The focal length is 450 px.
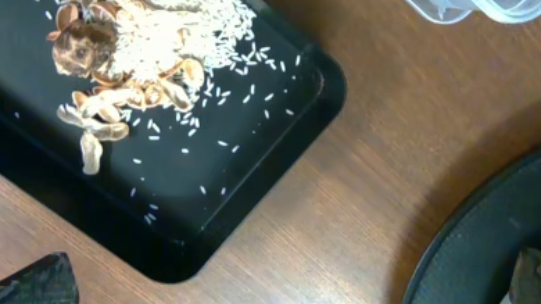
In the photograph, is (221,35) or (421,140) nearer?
(221,35)

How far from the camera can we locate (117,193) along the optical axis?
0.335 meters

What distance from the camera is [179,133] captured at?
32.3 cm

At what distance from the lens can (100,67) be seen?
303 mm

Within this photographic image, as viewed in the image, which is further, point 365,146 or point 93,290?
point 93,290

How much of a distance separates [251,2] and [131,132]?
0.406 ft

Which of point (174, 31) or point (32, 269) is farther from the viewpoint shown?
point (174, 31)

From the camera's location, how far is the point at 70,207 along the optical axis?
1.011ft

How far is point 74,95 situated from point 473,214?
0.303m

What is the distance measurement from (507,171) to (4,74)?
365mm

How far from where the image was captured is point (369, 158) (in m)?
0.333

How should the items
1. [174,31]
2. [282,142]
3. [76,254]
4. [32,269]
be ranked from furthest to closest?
1. [76,254]
2. [282,142]
3. [174,31]
4. [32,269]

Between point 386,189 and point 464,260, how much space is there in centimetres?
8.7

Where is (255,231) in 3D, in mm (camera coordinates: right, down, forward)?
(-10, 59, 348)

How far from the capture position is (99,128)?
12.56 inches

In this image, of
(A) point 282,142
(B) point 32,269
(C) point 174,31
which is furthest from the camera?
(A) point 282,142

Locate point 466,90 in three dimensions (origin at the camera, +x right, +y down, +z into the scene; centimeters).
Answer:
(14.4, -4.5, 32.0)

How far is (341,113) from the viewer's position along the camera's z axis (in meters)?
0.324

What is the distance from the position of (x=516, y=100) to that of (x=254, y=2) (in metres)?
0.206

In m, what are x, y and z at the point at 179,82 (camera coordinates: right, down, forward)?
(-0.061, -0.048, 0.309)

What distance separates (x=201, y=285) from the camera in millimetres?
360

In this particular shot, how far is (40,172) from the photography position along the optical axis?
0.314m

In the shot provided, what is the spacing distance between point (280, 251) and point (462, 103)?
0.177m
